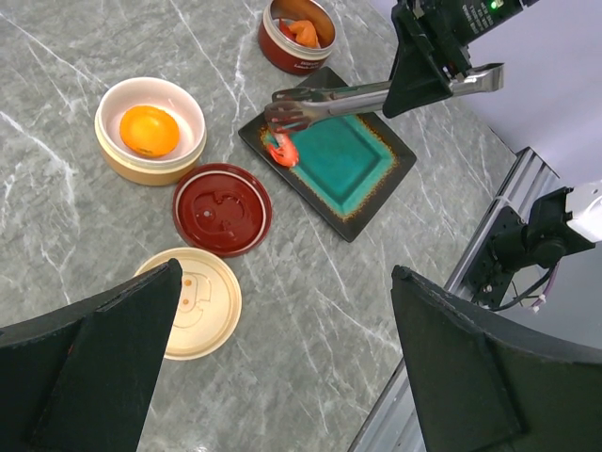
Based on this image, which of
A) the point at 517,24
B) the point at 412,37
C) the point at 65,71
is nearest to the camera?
the point at 412,37

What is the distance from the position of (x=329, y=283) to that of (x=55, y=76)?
414 millimetres

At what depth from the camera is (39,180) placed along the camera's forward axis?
1.267 feet

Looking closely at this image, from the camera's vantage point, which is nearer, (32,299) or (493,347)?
(493,347)

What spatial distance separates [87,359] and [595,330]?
81.4cm

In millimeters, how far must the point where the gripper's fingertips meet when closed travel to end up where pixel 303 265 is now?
323

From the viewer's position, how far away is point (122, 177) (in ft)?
1.379

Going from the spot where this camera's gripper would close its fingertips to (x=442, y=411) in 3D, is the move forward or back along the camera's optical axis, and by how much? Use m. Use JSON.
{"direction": "back", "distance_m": 0.053}

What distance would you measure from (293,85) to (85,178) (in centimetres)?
32.7

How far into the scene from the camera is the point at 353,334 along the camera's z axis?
464 millimetres

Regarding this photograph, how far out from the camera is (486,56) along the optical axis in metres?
0.691

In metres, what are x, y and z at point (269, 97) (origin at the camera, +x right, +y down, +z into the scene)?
(-0.045, -0.193, 0.543)

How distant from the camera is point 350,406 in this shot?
43.2 cm

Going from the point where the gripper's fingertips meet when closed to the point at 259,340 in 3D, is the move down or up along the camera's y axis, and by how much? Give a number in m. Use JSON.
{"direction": "down", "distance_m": 0.109}

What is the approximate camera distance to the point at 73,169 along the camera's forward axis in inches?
15.86

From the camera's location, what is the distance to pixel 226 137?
19.31 inches

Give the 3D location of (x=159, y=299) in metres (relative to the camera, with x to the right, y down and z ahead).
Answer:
(-0.049, 0.025, 0.127)

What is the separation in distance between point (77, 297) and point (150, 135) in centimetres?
18.5

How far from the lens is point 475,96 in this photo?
2.431 ft

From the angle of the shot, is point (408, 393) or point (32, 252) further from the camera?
point (408, 393)

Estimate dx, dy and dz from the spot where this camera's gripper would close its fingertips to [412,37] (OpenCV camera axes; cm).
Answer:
(10.9, -19.3, 18.6)

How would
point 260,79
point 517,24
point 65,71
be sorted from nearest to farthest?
point 65,71 → point 260,79 → point 517,24

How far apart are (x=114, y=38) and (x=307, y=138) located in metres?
0.286

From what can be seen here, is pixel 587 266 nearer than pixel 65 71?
No

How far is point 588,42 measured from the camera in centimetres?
59.3

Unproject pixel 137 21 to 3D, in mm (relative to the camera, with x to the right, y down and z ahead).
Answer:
(-222, -284, 500)
